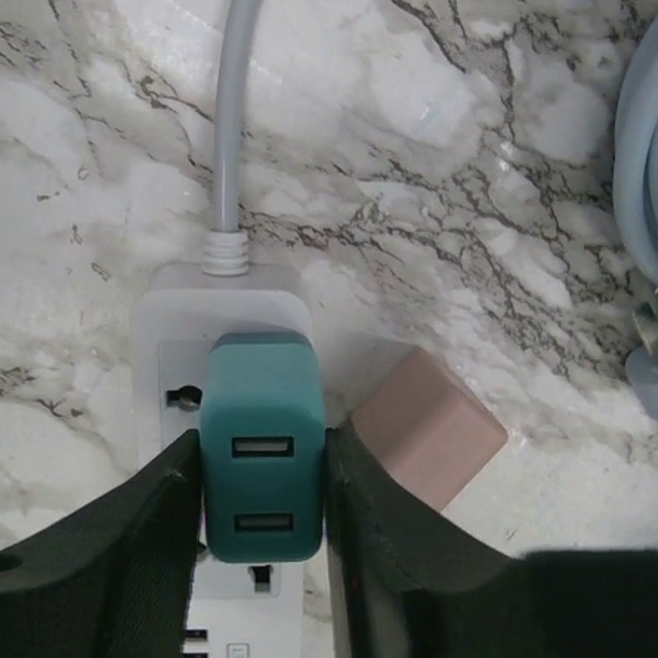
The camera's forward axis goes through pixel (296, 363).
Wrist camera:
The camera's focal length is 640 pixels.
Report x, y, z in meters for the white power strip, relative to the camera, with axes x right, y down, z forward. (-0.016, 0.082, 0.202)
Relative to the gripper's fingertips, what are the x, y and z of the teal plug? Camera axes x right, y down, z forward; units meters. (0.000, -0.007, -0.020)
